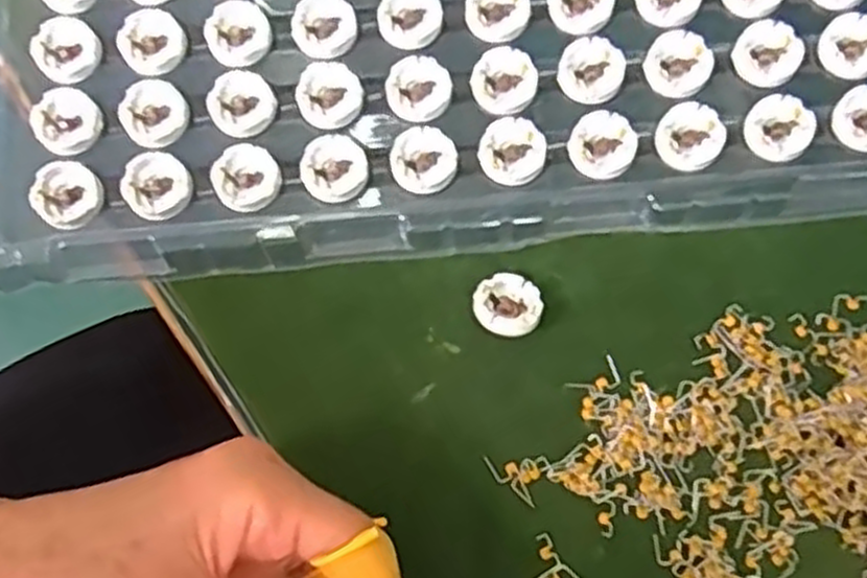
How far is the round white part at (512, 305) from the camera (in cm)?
28.8
